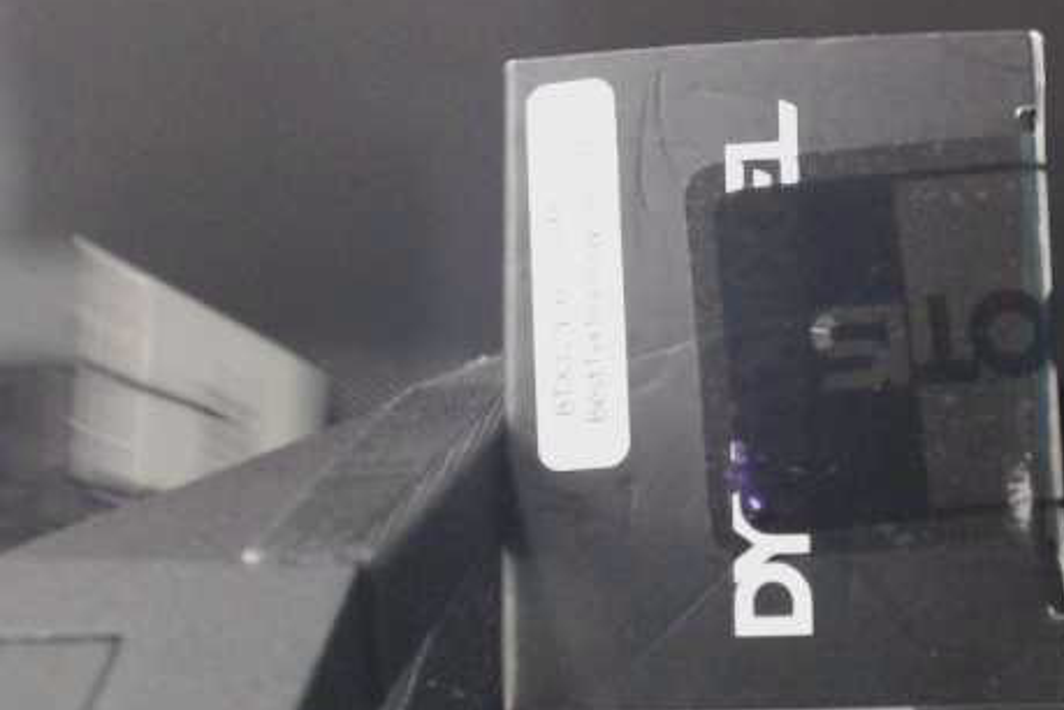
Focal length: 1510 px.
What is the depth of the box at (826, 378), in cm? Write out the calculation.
Physical size ~ 4.6 cm
Edge pixels: (509, 392), (1054, 369)
Size in pixels = sqrt((1054 - 509)**2 + (392 - 369)**2) = 545 px
Depth = focal length * physical size / size in pixels = 1510 * 4.6 / 545 = 12.7 cm
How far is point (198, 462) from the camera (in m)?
0.180
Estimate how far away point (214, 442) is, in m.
0.184
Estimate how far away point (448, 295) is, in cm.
22.1
